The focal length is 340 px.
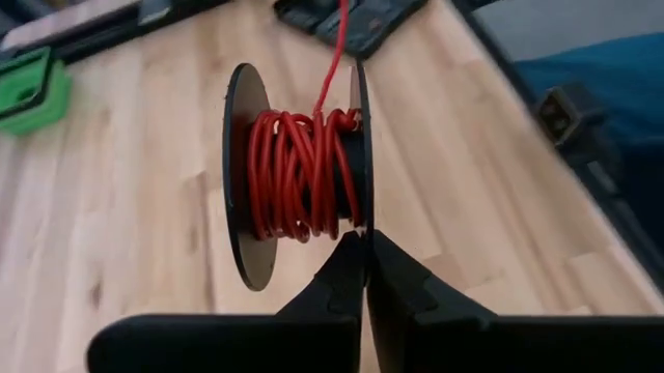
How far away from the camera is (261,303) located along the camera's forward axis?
323mm

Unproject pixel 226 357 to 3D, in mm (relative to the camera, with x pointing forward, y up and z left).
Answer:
(35, -18, 11)

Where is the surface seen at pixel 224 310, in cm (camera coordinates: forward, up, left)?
(32.7, -11.8, 10.8)

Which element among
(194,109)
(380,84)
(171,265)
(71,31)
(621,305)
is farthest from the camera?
(71,31)

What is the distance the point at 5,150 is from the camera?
1.688 feet

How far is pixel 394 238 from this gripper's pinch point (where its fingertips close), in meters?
0.222

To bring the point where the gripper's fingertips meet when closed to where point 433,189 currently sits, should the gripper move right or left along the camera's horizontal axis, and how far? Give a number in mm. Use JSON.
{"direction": "right", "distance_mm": 89}

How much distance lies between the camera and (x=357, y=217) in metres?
0.105

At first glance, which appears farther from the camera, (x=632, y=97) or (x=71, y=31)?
(x=71, y=31)

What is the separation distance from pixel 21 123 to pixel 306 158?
0.619 metres

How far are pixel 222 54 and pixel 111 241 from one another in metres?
0.305

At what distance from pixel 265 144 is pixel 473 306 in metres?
0.078

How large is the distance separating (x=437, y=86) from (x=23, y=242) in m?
0.552

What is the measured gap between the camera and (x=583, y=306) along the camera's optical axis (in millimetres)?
267

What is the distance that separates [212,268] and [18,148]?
1.376 feet

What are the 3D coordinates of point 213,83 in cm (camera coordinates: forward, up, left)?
(48.1, 15.3, 17.5)

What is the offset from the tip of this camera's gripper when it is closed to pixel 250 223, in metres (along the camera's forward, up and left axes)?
(0.001, 0.008, 0.038)

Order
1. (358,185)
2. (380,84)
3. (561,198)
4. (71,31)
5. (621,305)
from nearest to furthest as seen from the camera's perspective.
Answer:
1. (358,185)
2. (621,305)
3. (561,198)
4. (380,84)
5. (71,31)

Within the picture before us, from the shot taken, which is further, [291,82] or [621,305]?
[291,82]

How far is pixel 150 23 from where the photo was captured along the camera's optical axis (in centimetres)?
56.4

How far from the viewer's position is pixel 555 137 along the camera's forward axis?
0.317m

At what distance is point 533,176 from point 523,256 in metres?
0.082

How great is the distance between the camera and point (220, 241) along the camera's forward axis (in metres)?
0.363

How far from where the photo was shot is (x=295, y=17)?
0.489 m

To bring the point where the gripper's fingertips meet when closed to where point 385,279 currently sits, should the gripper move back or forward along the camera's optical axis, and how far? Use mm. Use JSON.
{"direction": "back", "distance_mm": 34}

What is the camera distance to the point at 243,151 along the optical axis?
111mm
